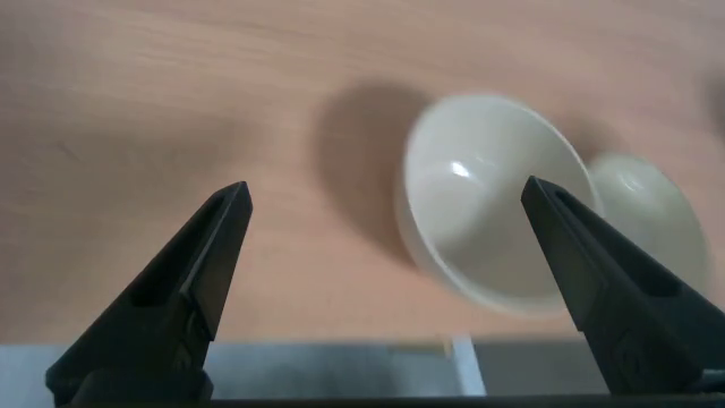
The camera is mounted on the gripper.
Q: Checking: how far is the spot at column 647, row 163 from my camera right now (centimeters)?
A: about 36.0 centimetres
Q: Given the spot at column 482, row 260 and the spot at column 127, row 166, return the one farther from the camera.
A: the spot at column 482, row 260
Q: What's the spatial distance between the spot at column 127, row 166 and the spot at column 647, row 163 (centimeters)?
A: about 45.1 centimetres
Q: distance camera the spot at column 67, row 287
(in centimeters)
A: about 21.5 centimetres
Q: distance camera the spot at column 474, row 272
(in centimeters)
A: about 26.7 centimetres
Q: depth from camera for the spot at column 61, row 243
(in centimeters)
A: about 21.8 centimetres
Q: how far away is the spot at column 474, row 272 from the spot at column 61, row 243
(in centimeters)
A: about 26.6 centimetres
